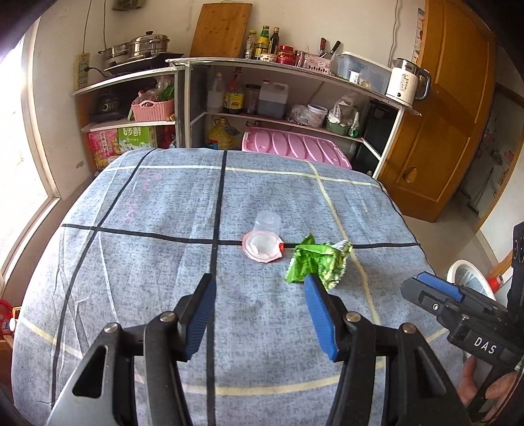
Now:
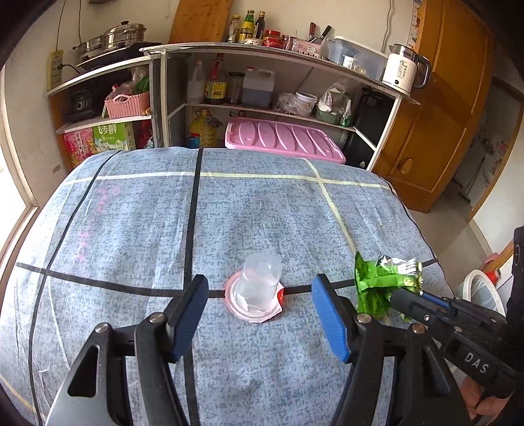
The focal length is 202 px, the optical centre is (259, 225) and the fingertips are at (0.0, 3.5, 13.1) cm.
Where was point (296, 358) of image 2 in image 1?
[290, 288]
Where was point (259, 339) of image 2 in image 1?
[264, 273]
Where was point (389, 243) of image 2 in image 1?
[372, 225]
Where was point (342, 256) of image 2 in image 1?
[329, 228]
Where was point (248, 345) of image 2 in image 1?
[256, 276]
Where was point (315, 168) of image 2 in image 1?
[315, 168]
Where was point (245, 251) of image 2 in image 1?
[257, 218]
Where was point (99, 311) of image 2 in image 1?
[146, 251]
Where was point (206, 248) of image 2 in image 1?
[230, 215]
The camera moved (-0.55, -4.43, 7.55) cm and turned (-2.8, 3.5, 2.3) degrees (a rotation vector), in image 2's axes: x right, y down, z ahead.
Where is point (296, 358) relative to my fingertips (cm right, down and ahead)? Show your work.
Same point in image 1: (290, 288)
Lens distortion: too large to triangulate
Estimated depth ≈ 12.3 cm
Right of the camera ≈ 2.7 cm
Down from the camera ≈ 9.7 cm
From the fingertips = (right, down, depth) - fingertips = (2.7, 9.7, 12.3) - (0.0, 3.5, 13.1) = (2.7, 6.2, -0.8) cm
Between the fingers? no
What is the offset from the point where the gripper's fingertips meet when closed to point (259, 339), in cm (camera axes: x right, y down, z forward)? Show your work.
Same point in image 1: (264, 273)
Lens distortion: too large to triangulate
Estimated depth ≈ 13.0 cm
Right of the camera ≈ 0.0 cm
Down from the camera ≈ 8.3 cm
From the fingertips = (right, down, depth) - fingertips = (0.0, 8.3, 13.0) - (0.0, 3.5, 13.1) = (0.0, 4.8, -0.1) cm
Between the fingers? no
